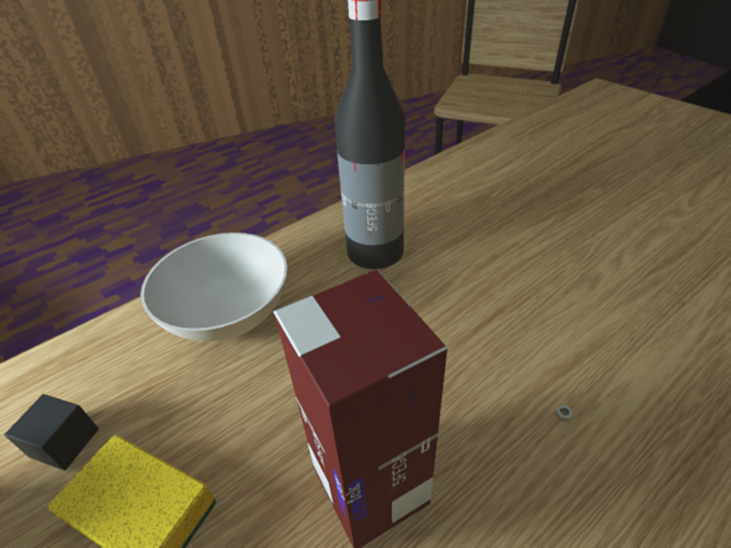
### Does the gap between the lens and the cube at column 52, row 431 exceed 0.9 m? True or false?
False.

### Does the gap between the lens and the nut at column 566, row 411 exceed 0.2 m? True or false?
True.

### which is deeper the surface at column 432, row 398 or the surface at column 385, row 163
The surface at column 385, row 163.

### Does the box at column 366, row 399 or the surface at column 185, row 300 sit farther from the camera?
The surface at column 185, row 300.

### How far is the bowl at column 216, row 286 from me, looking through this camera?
0.581 m.

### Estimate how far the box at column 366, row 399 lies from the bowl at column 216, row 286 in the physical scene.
0.393 m.

